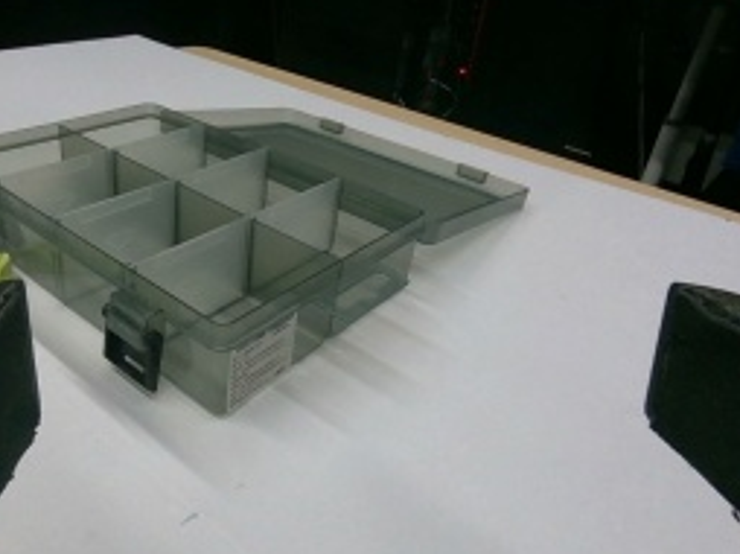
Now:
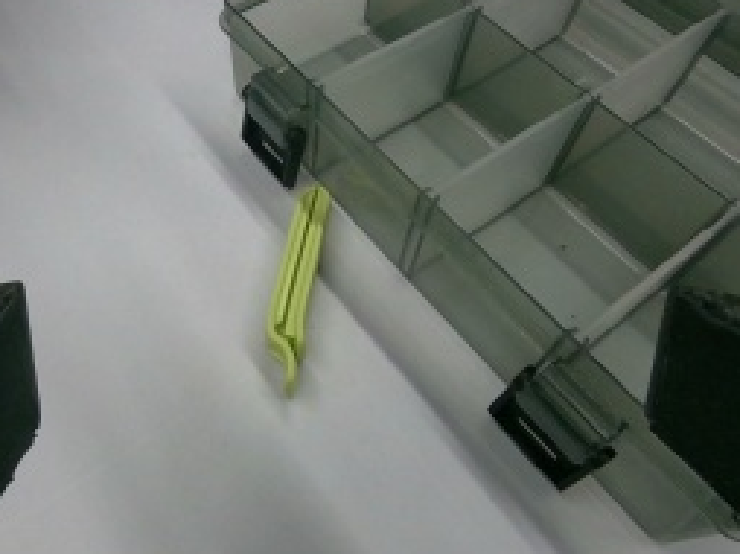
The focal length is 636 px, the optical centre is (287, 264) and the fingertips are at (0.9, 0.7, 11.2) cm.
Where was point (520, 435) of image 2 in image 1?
[123, 366]
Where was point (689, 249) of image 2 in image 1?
[213, 233]
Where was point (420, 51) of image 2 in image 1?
[79, 171]
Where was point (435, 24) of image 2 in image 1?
[84, 156]
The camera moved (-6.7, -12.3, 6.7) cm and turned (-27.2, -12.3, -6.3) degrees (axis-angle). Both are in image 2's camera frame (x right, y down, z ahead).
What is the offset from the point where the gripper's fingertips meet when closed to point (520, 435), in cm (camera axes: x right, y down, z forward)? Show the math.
In image 1: (123, 366)
Lens distortion: small
Corrected for the turn = (123, 366) rotated by (27.2, 12.3, 6.3) degrees = (268, 46)
Disparity in y = 46 - 435 = -389 px
Pixels from centre = 46 - 264 = -218 px
Depth = (focal length · move down - pixels from centre · move ahead) / disparity = (636 · (-12.3) - (-218) · 6.7) / (-389) = (-7822.8 - (-1460.6)) / (-389) = -6362.2 / (-389) = 16.4 cm
Right of the camera = (x - centre x) · depth / focal length = (520 - 287) · 16.4 / 636 = 6.0 cm
Down from the camera = (y - centre y) · depth / focal length = (435 - 264) · 16.4 / 636 = 4.4 cm
Offset = (right, down, depth) - fingertips = (6.0, 4.4, 16.4) - (0.9, 0.7, 11.2) = (5.1, 3.7, 5.2) cm
Between the fingers? no
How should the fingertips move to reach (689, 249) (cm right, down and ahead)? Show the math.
In image 1: (213, 233)
Lens distortion: small
Corrected for the turn = (213, 233) rotated by (27.2, 12.3, 6.3) degrees = (375, -105)
Disparity in y = -105 - 249 = -354 px
Pixels from centre = -105 - 264 = -369 px
Depth = (focal length · move down - pixels from centre · move ahead) / disparity = (636 · (-12.3) - (-369) · 6.7) / (-354) = (-7822.8 - (-2472.3)) / (-354) = -5350.5 / (-354) = 15.1 cm
Right of the camera = (x - centre x) · depth / focal length = (689 - 287) · 15.1 / 636 = 9.5 cm
Down from the camera = (y - centre y) · depth / focal length = (249 - 264) · 15.1 / 636 = -0.4 cm
Offset = (right, down, depth) - fingertips = (9.5, -0.4, 15.1) - (0.9, 0.7, 11.2) = (8.6, -1.1, 3.9) cm
Between the fingers? no
